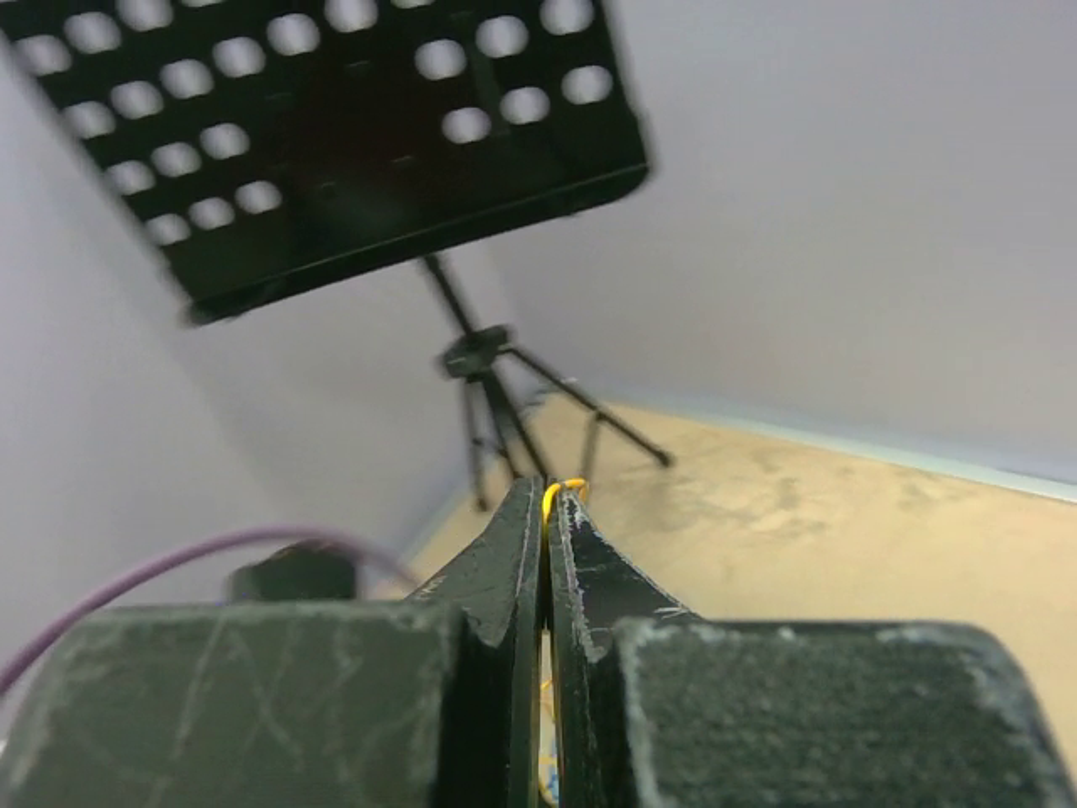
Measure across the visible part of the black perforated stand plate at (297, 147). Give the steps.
Actual size ≈ 40.5 cm
Opposite edges: (93, 160), (645, 160)
Apparent size = 645 - 93 = 552 px
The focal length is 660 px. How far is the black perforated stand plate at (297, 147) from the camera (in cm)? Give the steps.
Depth = focal length · actual size / apparent size = 660 · 40.5 / 552 = 48.4 cm
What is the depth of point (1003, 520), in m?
0.63
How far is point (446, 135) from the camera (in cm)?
45.3
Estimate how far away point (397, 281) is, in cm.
85.2
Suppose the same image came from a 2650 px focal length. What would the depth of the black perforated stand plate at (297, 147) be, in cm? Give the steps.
Depth = focal length · actual size / apparent size = 2650 · 40.5 / 552 = 194.4 cm
